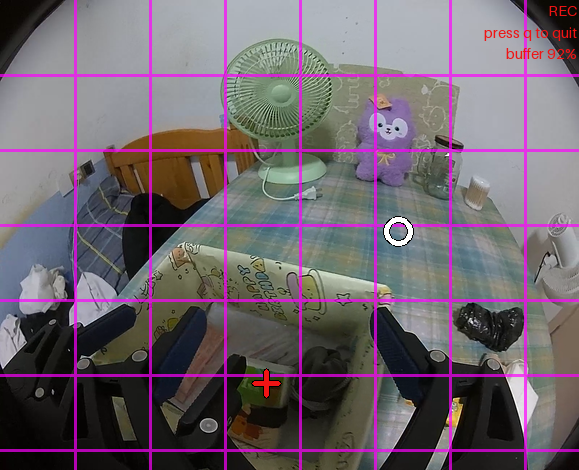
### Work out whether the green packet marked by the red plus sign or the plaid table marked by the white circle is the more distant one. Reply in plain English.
The more distant is the plaid table.

